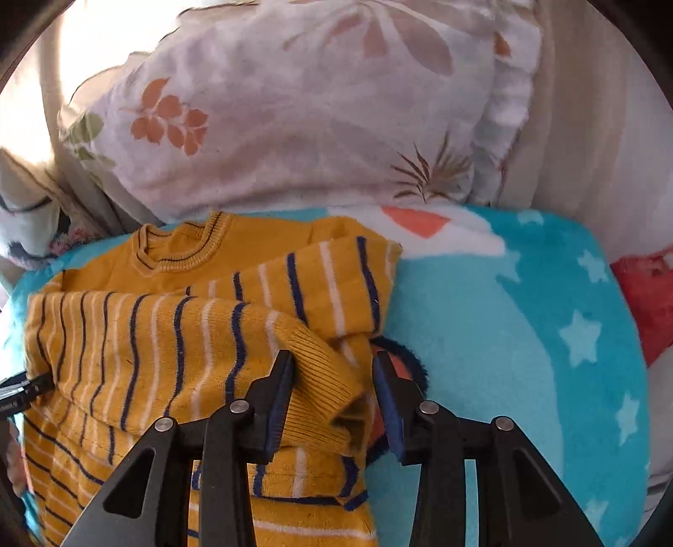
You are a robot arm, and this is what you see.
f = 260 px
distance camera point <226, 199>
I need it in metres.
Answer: around 0.221 metres
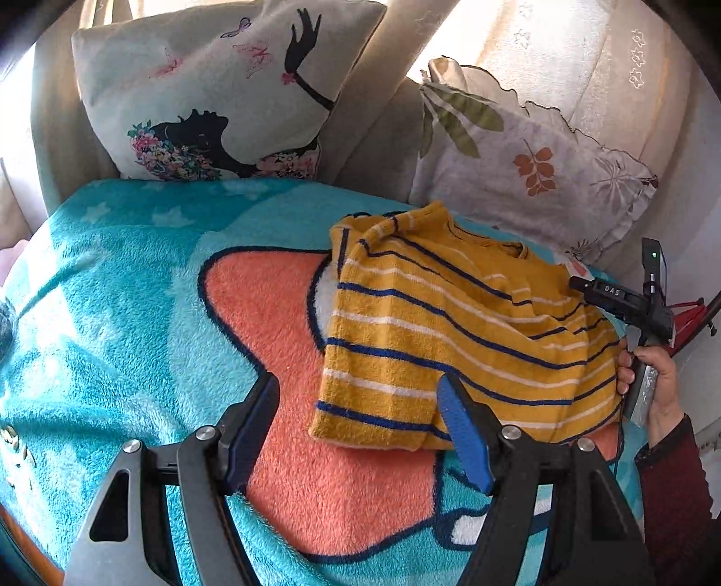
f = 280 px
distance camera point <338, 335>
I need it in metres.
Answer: around 0.171 metres
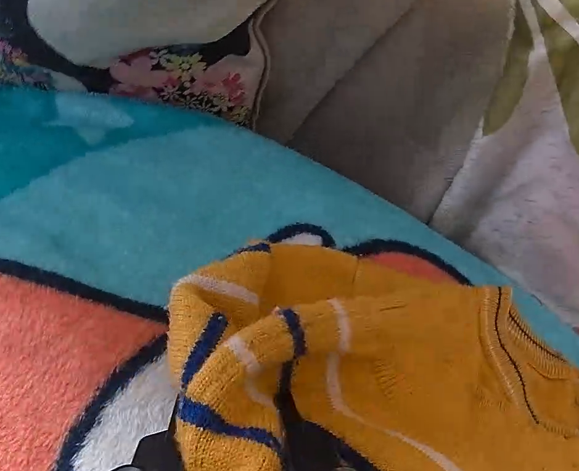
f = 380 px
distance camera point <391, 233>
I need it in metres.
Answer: around 0.213 metres
